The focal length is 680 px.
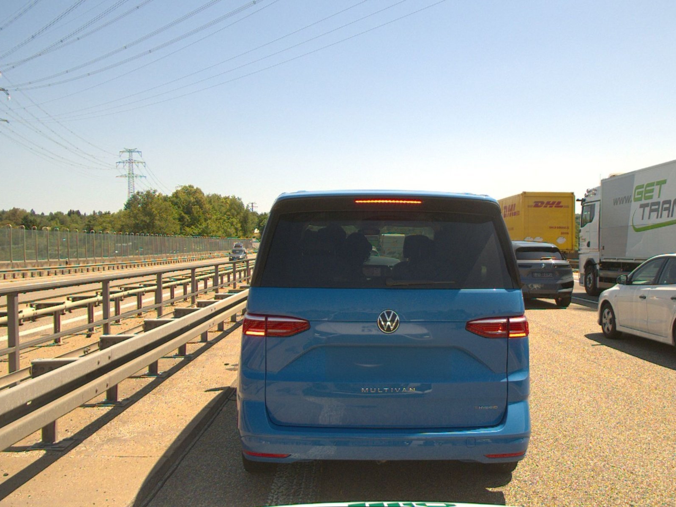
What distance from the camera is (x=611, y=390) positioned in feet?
24.0

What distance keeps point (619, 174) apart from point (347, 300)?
66.1 feet

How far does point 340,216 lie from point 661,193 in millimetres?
15816

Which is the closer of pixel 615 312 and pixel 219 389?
pixel 219 389

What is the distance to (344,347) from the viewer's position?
13.3 feet

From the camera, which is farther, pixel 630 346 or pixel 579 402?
pixel 630 346

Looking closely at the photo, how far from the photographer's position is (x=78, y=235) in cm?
6119

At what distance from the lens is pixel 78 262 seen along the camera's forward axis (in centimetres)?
6082

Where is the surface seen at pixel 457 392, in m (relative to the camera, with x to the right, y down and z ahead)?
(0.70, 0.78, 4.00)

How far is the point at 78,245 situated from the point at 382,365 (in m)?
61.6

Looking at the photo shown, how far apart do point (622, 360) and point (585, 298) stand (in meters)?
11.6

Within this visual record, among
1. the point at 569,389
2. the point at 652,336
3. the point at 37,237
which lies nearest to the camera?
the point at 569,389

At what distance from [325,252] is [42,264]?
54533mm

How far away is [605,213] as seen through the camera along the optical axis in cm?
2139

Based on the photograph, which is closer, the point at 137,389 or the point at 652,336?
the point at 137,389

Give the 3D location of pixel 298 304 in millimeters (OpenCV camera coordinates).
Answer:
(-233, 287, 4052)

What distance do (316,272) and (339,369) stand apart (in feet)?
2.00

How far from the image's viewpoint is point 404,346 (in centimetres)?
405

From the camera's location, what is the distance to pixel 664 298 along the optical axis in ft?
32.3

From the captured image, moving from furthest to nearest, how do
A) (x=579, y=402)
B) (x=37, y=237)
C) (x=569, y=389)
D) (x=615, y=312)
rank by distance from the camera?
(x=37, y=237), (x=615, y=312), (x=569, y=389), (x=579, y=402)

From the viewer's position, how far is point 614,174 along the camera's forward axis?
21.8 metres

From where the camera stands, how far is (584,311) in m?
16.5

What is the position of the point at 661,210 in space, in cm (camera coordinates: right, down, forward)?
(840, -106, 1739)
